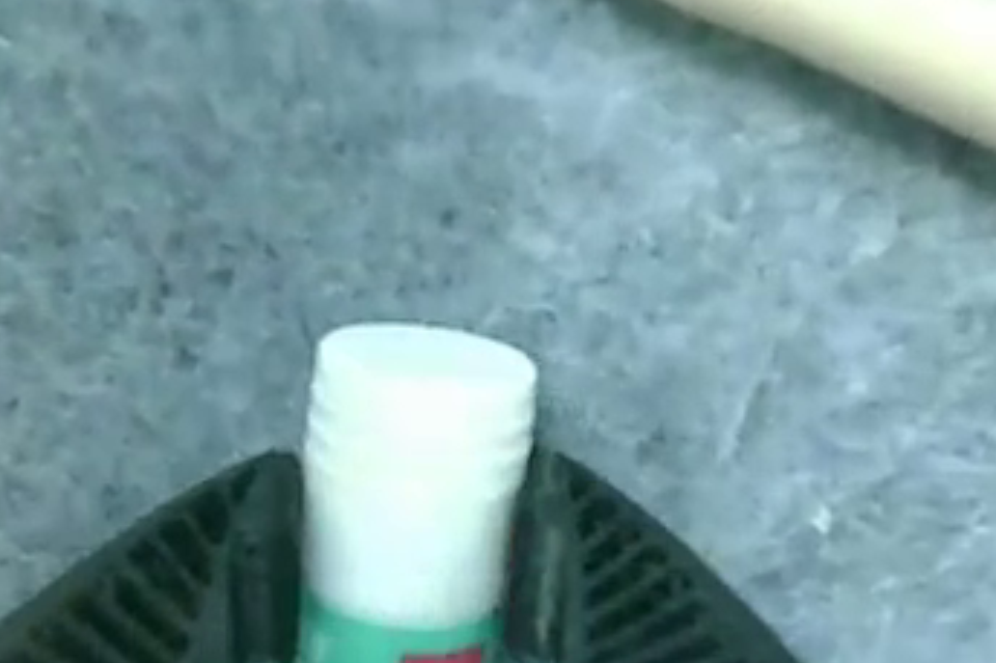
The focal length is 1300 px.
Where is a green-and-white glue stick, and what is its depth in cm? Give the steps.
Location: (409, 568)
Edges: (300, 629), (496, 653)
Apparent size = sqrt((496 - 300)^2 + (653 - 629)^2) = 197 px
Real size ≈ 1.7 cm
Distance = focal length * real size / apparent size = 1300 * 1.7 / 197 = 11.2 cm
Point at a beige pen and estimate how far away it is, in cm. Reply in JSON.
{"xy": [887, 33], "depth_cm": 10.1}
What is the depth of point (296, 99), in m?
0.12
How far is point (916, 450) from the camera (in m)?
0.12
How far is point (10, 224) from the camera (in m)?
0.13
